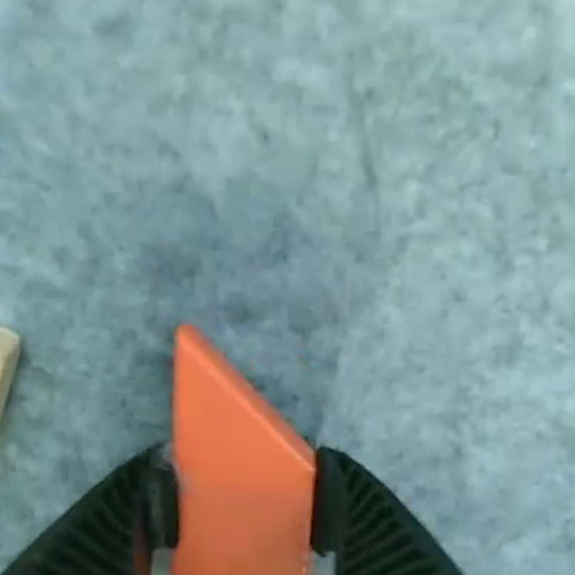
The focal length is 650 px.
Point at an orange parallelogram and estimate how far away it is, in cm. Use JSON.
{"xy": [241, 559], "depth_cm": 12.2}
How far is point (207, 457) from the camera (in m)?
0.113
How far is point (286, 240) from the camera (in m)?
0.105
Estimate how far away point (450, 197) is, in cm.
10.0
